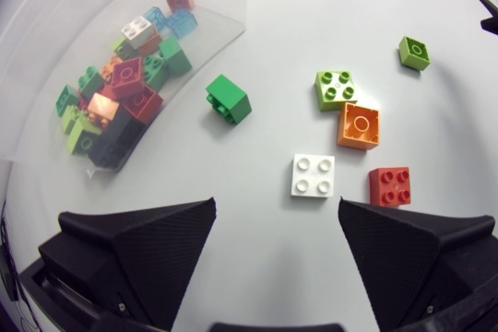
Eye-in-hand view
**Tell me if the dark green brick at <229, 98> is wider than 0.04 meters. Yes or no?**
No.

**Estimate how far from the lens the dark green brick at <229, 98> is. Round it.**
0.16 meters.

**The white brick at <314, 175> — how wide is it in reality? Round it.**
0.03 meters.

**Could you estimate how far the orange brick at <360, 124> is from the camera? Round it.**
0.17 meters.

